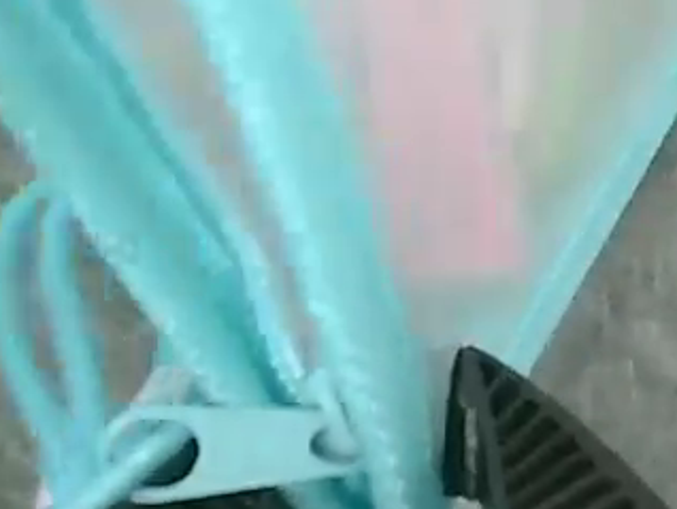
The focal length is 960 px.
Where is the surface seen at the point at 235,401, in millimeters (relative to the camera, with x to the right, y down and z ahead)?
(-10, 15, 100)

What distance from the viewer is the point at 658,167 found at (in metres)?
0.250

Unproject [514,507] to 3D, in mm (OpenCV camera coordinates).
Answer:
(18, 26, 99)

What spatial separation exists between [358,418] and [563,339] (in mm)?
157

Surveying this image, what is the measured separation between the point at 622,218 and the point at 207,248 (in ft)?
0.580

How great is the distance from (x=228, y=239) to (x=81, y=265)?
14.8 centimetres

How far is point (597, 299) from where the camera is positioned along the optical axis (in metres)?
0.247

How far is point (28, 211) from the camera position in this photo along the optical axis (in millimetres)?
232

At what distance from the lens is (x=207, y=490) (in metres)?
0.094

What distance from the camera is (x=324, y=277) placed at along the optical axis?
3.68 inches

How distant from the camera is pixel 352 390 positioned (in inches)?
3.85

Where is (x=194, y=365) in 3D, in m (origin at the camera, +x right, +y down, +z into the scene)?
(-0.014, 0.011, 0.097)

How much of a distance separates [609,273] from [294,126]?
0.580 ft

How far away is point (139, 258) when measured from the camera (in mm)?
91

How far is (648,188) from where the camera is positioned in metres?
0.249

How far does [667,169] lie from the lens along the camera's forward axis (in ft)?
0.820
